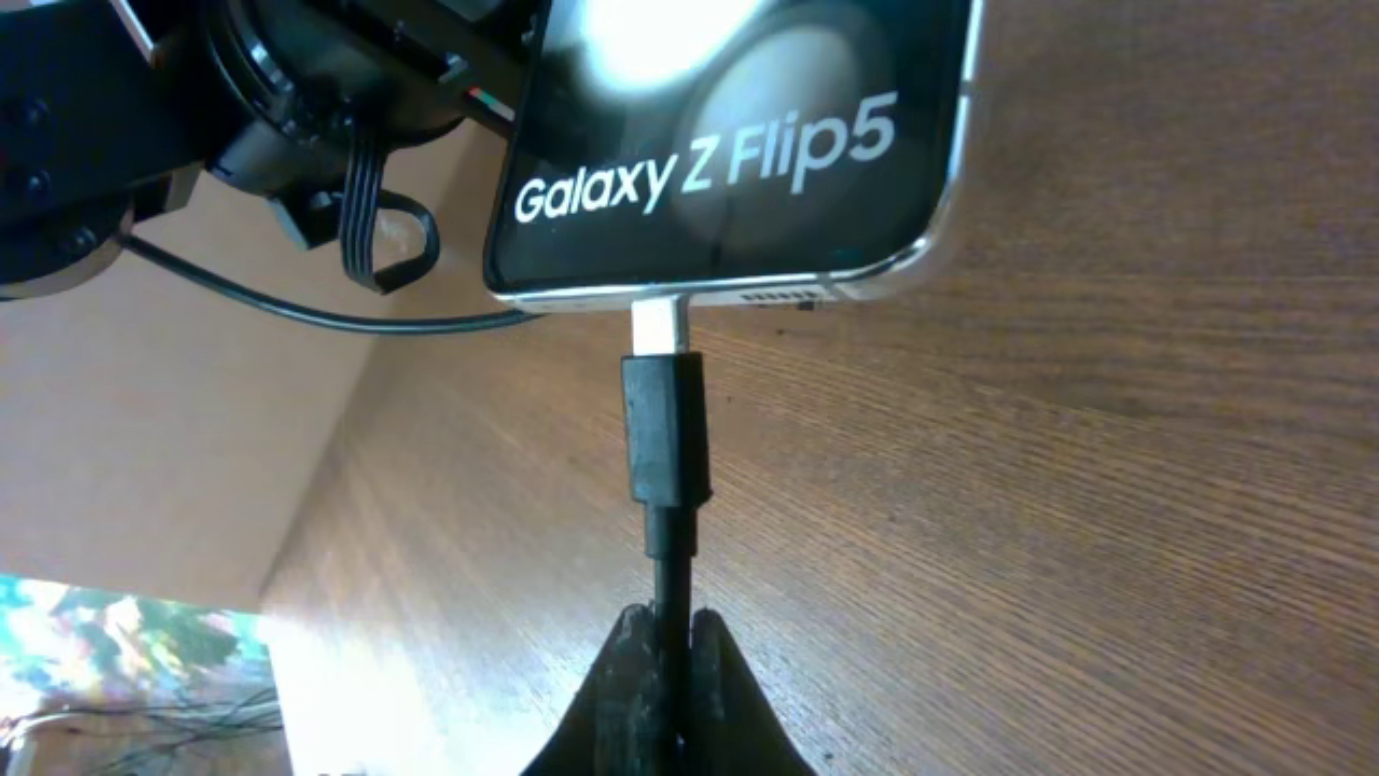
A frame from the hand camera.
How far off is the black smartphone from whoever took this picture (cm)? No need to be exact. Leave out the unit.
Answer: 8
